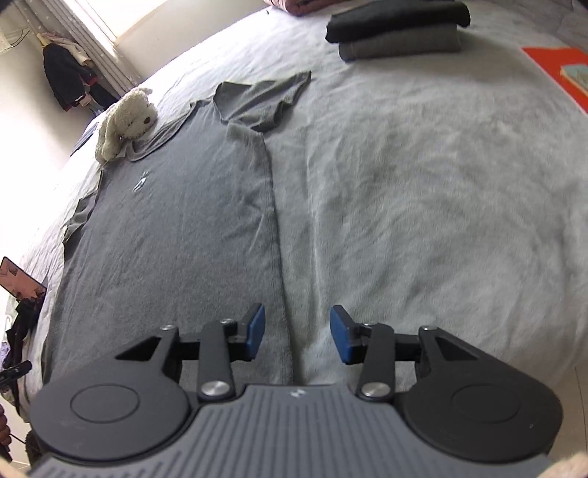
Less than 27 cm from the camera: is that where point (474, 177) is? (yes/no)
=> Yes.
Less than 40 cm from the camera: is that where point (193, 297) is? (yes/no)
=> Yes.
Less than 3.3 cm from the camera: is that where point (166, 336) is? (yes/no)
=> No.
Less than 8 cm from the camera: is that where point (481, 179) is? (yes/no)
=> No.
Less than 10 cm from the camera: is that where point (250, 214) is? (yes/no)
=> No.
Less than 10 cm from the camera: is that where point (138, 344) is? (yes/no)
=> Yes.
